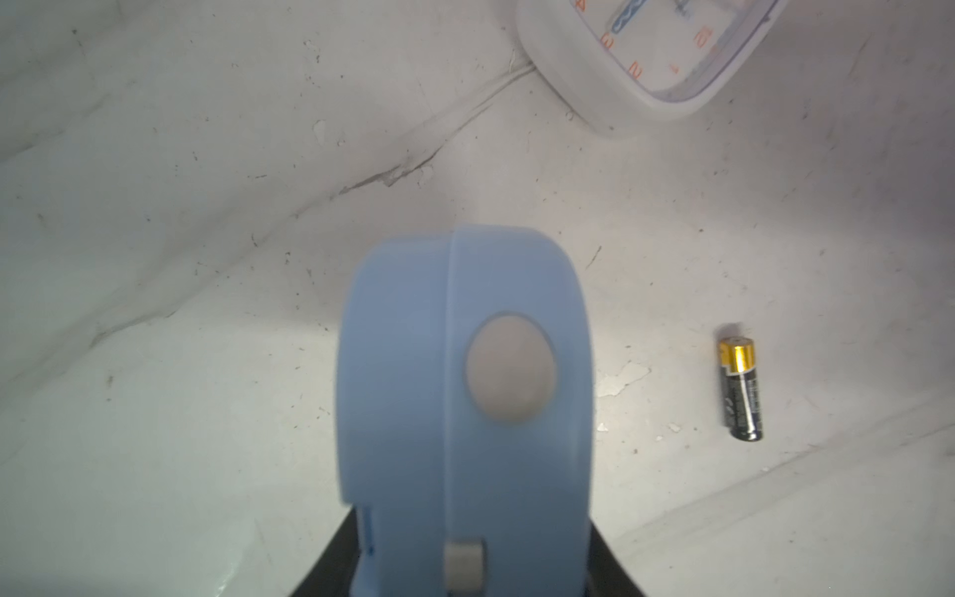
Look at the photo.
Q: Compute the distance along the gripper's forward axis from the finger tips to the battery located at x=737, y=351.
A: 0.07 m
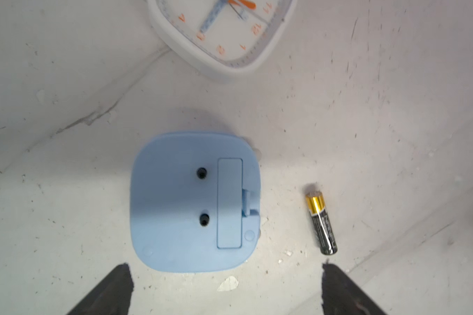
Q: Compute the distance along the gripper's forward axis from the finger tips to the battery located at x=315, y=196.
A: 0.10 m
